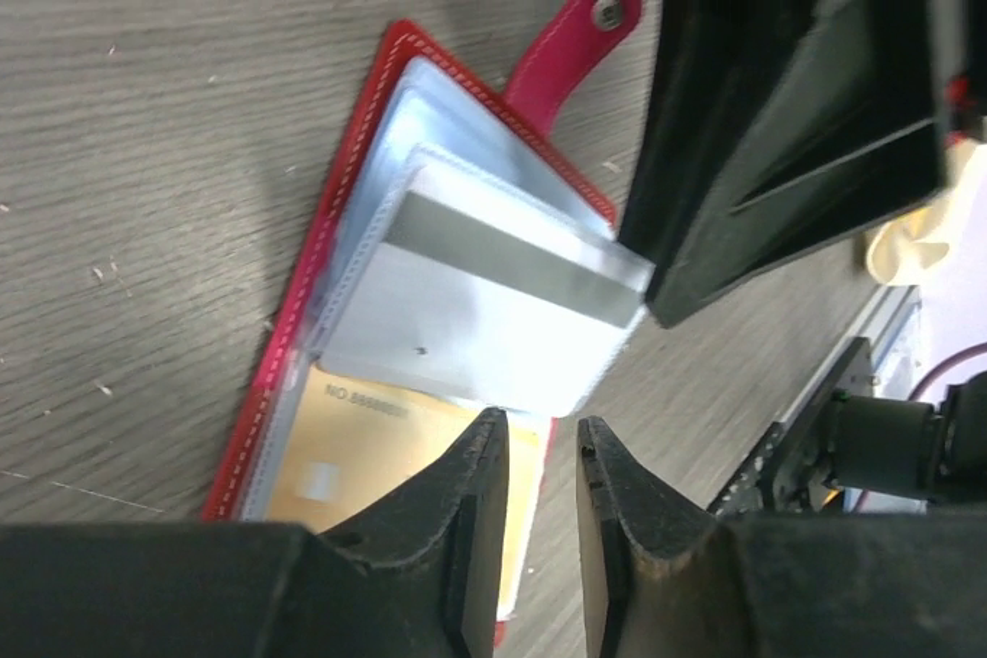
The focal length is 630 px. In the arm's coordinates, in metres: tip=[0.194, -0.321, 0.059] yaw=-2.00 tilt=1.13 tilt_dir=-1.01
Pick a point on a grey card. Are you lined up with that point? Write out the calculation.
Grey card: at (501, 311)
Going straight down, the gripper lands at: (441, 414)
Gap right in the image ~ 0.005 m
Gap up in the image ~ 0.028 m
Image right, in the arm's axes = (cos(yaw), sin(yaw)) = (cos(-2.00), sin(-2.00)) = (-0.416, -0.909)
Image up, in the arm's axes = (-sin(yaw), cos(yaw)) = (0.909, -0.416)
Move = gap right * image right + gap up * image up = 0.005 * (-0.416, -0.909) + 0.028 * (0.909, -0.416) = (0.023, -0.016) m
Goal = tip + move = (0.194, -0.321) + (0.023, -0.016) = (0.217, -0.337) m
Length of the move = sqrt(0.023**2 + (-0.016)**2) = 0.028 m
Lined up (within 0.02 m)? 0.028 >= 0.02, so no
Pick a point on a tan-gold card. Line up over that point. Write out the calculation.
Tan-gold card: at (371, 456)
Going straight down, the gripper lands at: (441, 414)
Gap right in the image ~ -0.020 m
Gap up in the image ~ -0.009 m
Image right, in the arm's axes = (cos(yaw), sin(yaw)) = (cos(-2.00), sin(-2.00)) = (-0.416, -0.909)
Image up, in the arm's axes = (-sin(yaw), cos(yaw)) = (0.909, -0.416)
Move = gap right * image right + gap up * image up = -0.020 * (-0.416, -0.909) + (-0.009) * (0.909, -0.416) = (0.000, 0.022) m
Goal = tip + move = (0.194, -0.321) + (0.000, 0.022) = (0.194, -0.299) m
Length of the move = sqrt(0.000**2 + 0.022**2) = 0.022 m
Lined up before moving (within 0.02 m)? 0.022 >= 0.02, so no
